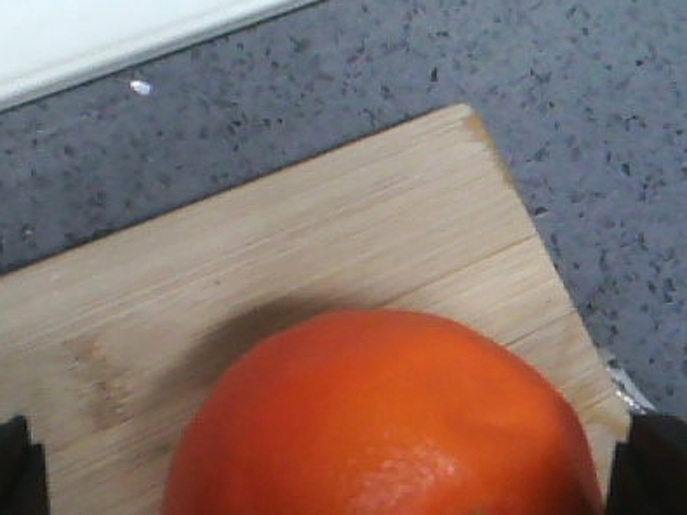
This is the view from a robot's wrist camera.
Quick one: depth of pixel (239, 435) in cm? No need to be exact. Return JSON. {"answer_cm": 13}
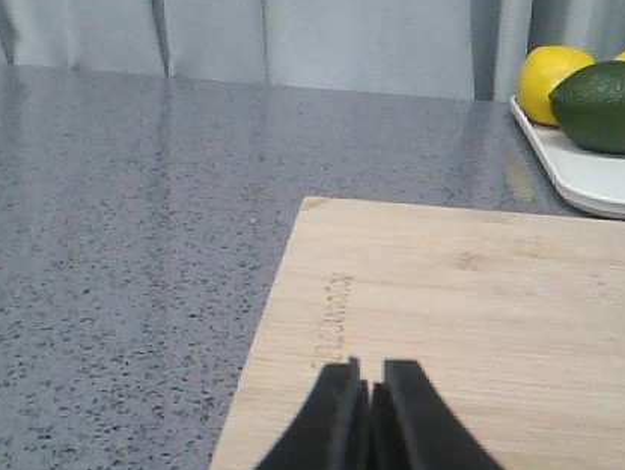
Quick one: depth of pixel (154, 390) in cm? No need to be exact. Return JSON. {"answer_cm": 26}
